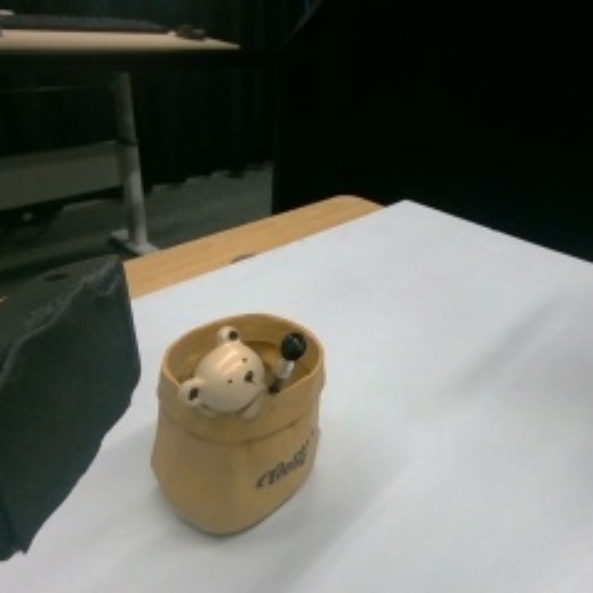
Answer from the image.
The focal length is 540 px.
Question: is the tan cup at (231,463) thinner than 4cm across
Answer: no

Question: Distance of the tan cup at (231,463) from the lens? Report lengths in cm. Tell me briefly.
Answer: The distance from the camera to the tan cup at (231,463) is 23.4cm.

